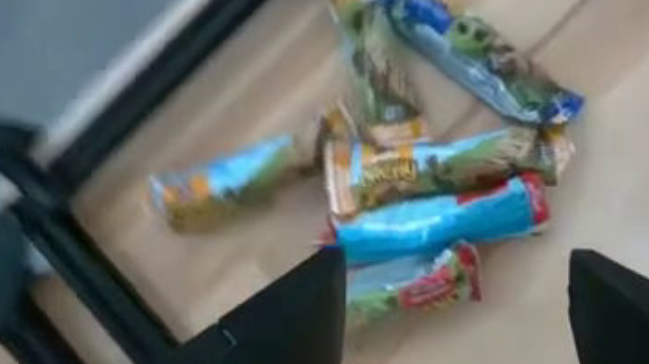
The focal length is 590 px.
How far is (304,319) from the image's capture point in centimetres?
7.9

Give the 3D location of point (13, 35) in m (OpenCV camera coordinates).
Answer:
(-0.691, -0.330, 1.419)

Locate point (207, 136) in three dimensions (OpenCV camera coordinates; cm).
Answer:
(-7.0, -2.8, 37.5)

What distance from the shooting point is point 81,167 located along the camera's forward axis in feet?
1.259

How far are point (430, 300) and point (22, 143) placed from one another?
0.264 metres

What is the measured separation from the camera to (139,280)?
0.382 metres

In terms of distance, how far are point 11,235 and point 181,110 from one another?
0.404ft

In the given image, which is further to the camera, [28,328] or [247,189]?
[28,328]

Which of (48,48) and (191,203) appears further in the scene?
(48,48)

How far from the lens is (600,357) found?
8.6 centimetres

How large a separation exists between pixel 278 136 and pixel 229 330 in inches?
11.53

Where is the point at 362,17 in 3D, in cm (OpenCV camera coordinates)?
(2.2, -9.3, 33.4)

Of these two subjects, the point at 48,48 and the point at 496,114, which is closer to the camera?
the point at 496,114

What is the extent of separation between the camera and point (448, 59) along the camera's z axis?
1.067 feet

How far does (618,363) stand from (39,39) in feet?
4.992

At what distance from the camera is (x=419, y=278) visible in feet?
1.043

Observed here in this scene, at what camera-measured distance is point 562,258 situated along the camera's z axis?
32.1 centimetres

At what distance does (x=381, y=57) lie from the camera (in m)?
0.329

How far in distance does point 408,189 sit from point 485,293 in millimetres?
75

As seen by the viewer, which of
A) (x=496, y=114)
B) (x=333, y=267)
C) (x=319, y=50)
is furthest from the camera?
(x=319, y=50)

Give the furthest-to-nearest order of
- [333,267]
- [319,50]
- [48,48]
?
[48,48] → [319,50] → [333,267]

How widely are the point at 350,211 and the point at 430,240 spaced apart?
4.7cm

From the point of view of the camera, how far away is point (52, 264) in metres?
0.373
